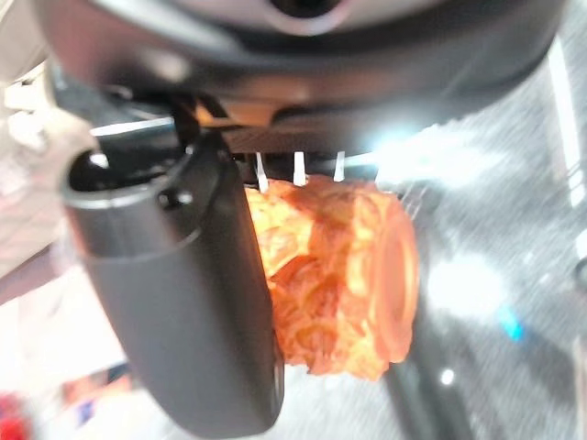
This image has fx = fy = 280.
1. Give me the difference in range between the spot at pixel <215, 421> and the spot at pixel <214, 223>, the first being farther.
I'd say 1.0 inches.
2. Give me the difference in range between the spot at pixel <320, 367> and the spot at pixel <171, 384>, the first being farther.
I'd say 1.5 inches.
3. Give me the difference in range between the spot at pixel <219, 284> and the spot at pixel <95, 30>, the first being farther.
I'd say 0.8 inches.
4. What depth would a depth sensor at the camera report for the spot at pixel <218, 413>?
Somewhere near 3.1 inches.
5. What's the spatial distance between the spot at pixel <95, 30> and the spot at pixel <215, 421>?
I'd say 3.7 inches.
